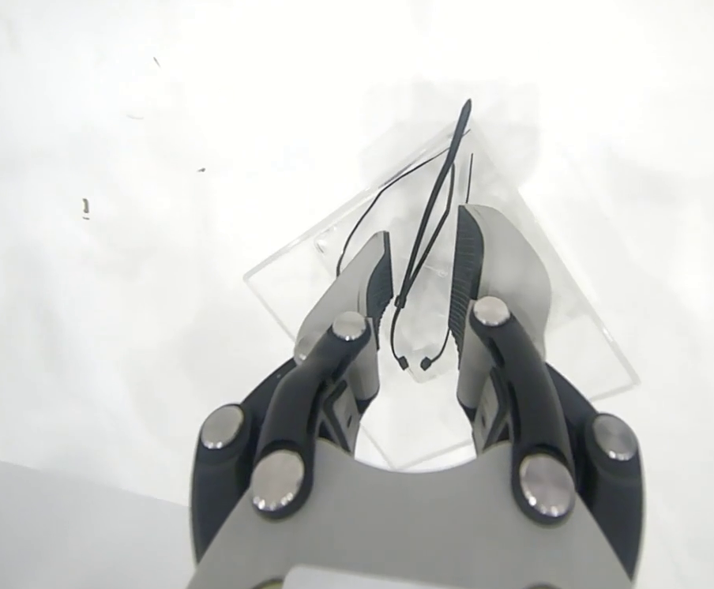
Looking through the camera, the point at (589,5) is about 3.5 in away.
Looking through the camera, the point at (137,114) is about 6.7 in away.
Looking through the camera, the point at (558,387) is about 3.0 in away.
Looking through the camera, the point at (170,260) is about 8.0 in away.
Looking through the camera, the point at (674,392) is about 5.3 in away.
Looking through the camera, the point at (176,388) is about 9.7 in away.
